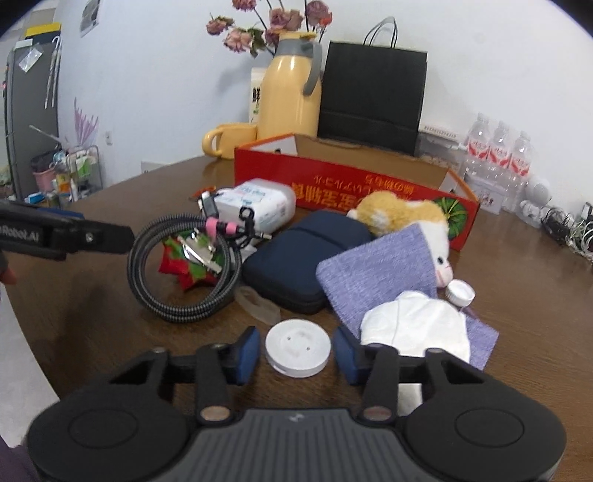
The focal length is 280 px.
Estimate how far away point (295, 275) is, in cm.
19.7
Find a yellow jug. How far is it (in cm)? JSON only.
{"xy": [291, 84], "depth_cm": 48.9}
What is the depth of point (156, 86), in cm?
93.1
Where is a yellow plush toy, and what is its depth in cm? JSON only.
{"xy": [384, 213], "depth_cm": 27.7}
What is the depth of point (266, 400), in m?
0.141
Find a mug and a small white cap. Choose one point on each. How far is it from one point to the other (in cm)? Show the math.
Mug: pixel (229, 136), depth: about 55.9 cm
Small white cap: pixel (297, 345), depth: about 15.6 cm
Gap in the image plane: about 37.4 cm
Depth gap = 55.9 - 15.6 = 40.3 cm
Distance = sqrt(gap in the image plane^2 + depth gap^2) = sqrt(37.4^2 + 40.3^2) = 55.0 cm
